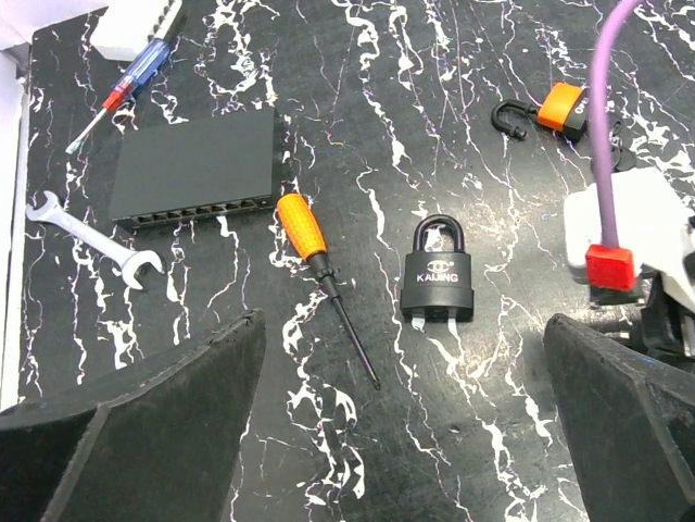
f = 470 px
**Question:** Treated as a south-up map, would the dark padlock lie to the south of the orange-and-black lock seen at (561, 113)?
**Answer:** no

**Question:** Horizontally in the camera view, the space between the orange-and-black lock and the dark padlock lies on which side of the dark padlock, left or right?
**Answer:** right

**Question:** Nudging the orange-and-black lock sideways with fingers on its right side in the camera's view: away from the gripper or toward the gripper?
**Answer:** toward the gripper

